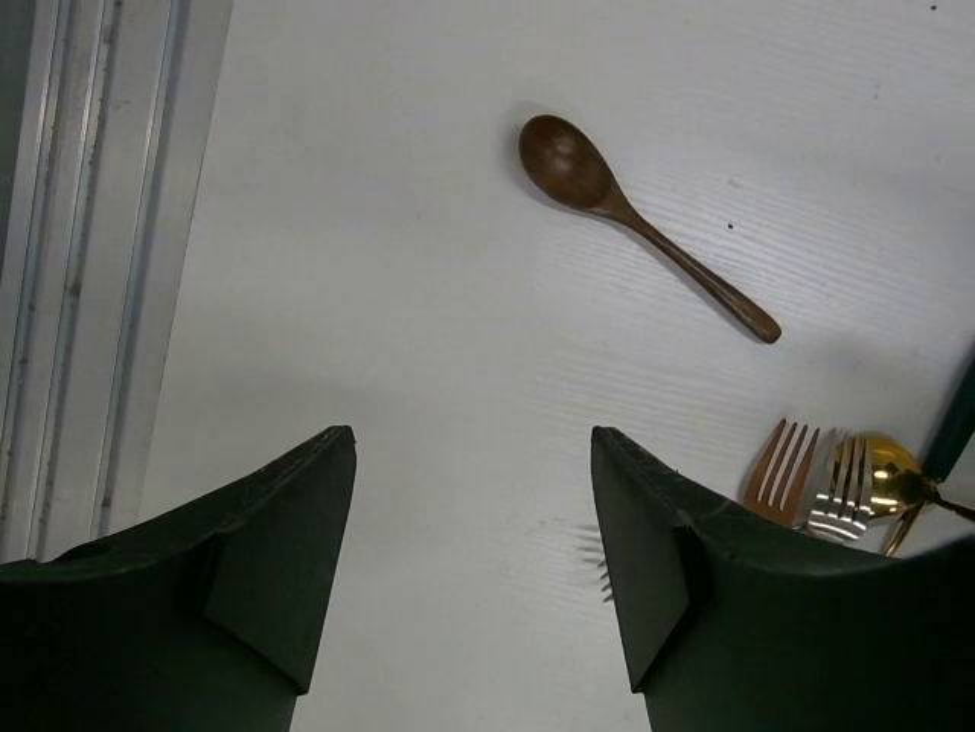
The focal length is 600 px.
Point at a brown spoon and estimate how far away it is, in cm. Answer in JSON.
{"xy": [564, 163], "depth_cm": 26.4}
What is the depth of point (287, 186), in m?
0.277
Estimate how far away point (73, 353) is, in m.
0.294
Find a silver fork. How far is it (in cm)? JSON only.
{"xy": [841, 504], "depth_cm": 30.4}
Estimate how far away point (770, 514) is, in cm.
30.6
